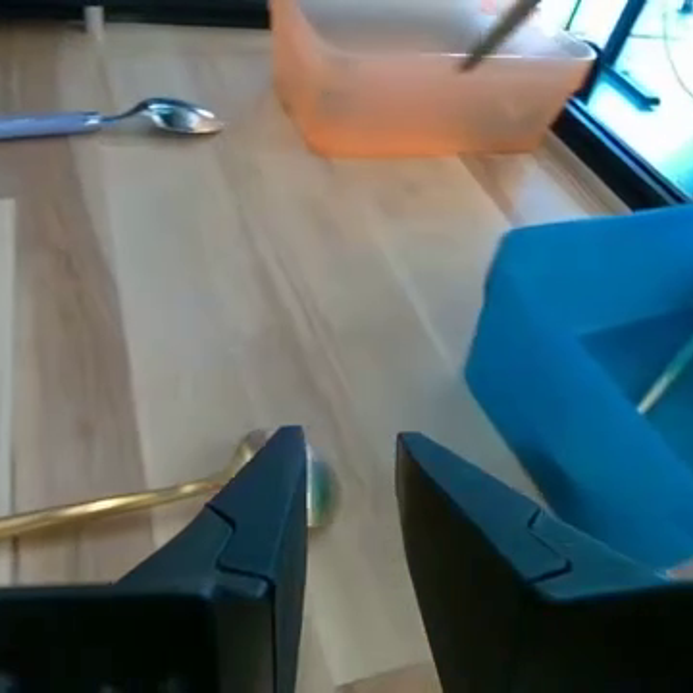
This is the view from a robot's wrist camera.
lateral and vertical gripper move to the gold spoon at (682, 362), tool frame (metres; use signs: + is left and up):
[-0.171, -0.057]
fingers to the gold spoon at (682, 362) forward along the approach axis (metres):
0.185
